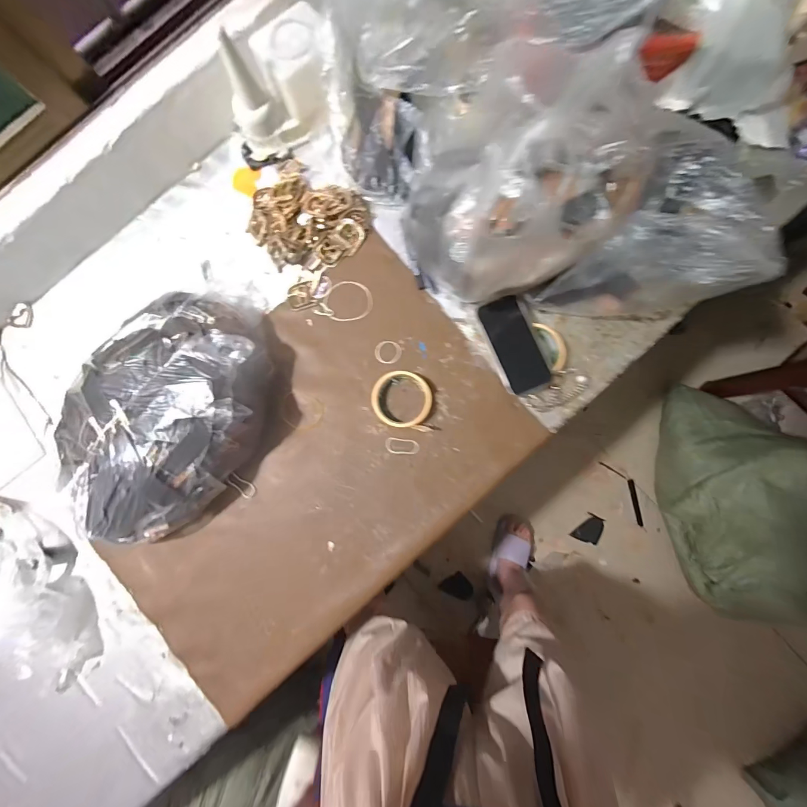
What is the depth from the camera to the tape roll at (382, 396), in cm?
60.8
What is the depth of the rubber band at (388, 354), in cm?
63.3
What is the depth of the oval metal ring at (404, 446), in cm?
61.1
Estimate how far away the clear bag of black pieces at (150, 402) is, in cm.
57.7
